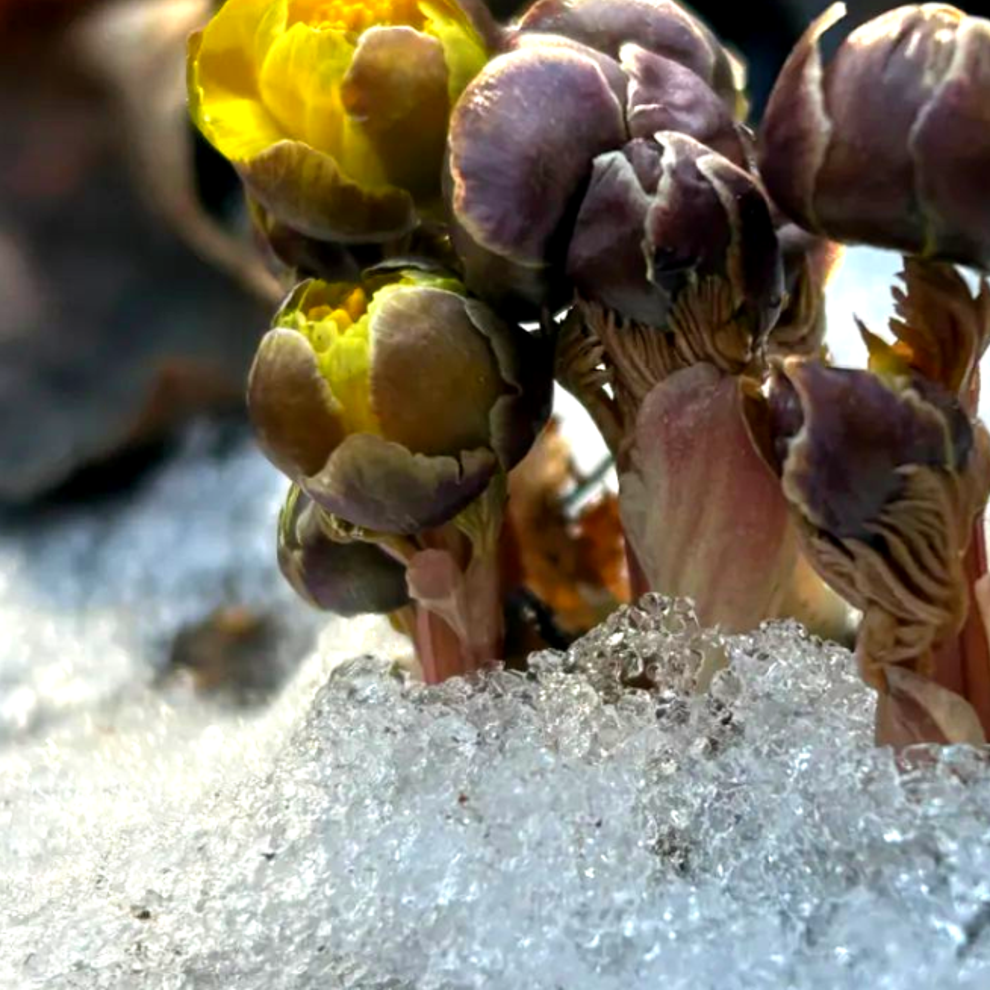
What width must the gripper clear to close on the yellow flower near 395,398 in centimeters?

1.5 cm, roughly.

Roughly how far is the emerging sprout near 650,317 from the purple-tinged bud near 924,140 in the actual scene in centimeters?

I'd say 1.8 cm.

